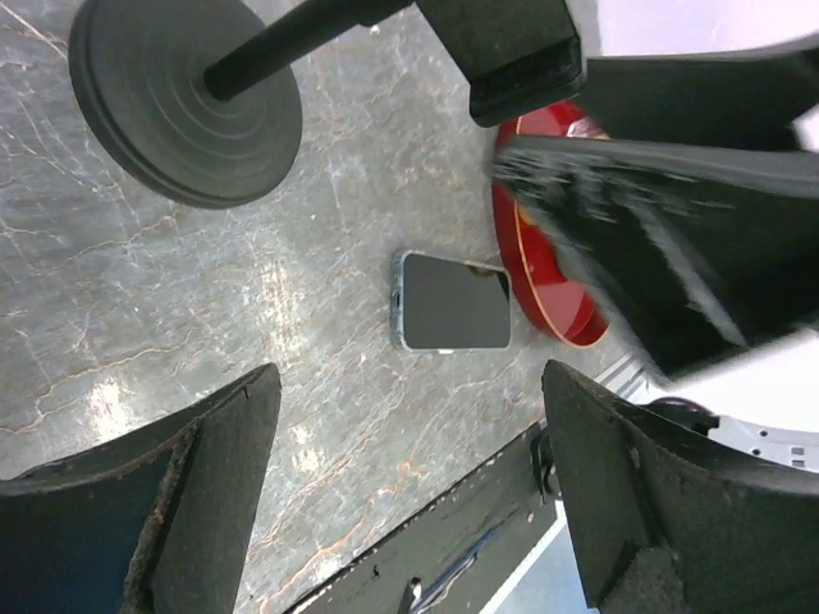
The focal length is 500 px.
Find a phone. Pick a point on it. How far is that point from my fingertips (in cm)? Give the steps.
Where the fingertips would meet: pixel (411, 371), depth: about 14.9 cm
Phone: pixel (451, 303), depth: about 39.4 cm
Forward = object depth - fingertip depth = 39.4 - 14.9 = 24.5 cm
Right of the fingertips: about 2.8 cm
Down from the fingertips: about -2.3 cm
Distance = sqrt(forward^2 + right^2 + down^2) = sqrt(24.5^2 + 2.8^2 + (-2.3)^2) = 24.8 cm
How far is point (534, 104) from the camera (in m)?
0.150
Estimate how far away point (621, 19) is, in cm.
72.9
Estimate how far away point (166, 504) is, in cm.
8.0
